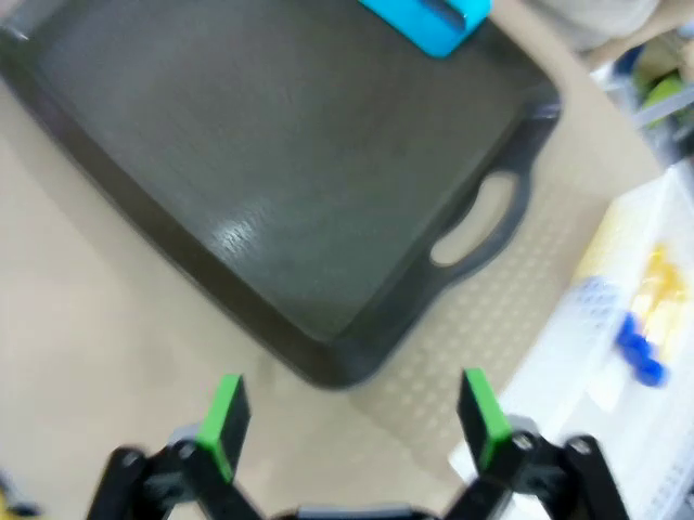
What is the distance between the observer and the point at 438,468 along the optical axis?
0.779 feet

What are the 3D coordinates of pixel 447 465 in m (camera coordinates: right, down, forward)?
(0.068, 0.135, 0.239)

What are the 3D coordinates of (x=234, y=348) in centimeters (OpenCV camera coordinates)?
(-6.5, 4.7, 21.9)

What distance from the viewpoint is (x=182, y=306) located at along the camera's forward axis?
0.215m

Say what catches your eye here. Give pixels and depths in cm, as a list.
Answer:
- white basket (564,369): 20.8 cm
- yellow tubes (654,288): 26.3 cm
- blue rack (435,16): 22.8 cm

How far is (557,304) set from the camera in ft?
0.878

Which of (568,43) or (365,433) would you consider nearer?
(365,433)

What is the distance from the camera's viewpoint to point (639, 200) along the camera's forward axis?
249mm

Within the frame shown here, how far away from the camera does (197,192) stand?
0.220 metres

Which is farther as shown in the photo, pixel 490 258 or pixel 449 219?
pixel 449 219

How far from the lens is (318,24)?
247mm

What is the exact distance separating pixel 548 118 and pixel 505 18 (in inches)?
4.72

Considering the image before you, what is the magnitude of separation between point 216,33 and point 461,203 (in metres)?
0.208

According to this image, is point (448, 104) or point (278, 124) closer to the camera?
point (278, 124)

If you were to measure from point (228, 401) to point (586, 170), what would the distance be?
322mm

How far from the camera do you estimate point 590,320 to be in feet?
0.717

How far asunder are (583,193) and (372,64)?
0.200 m

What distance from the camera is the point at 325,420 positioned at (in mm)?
226
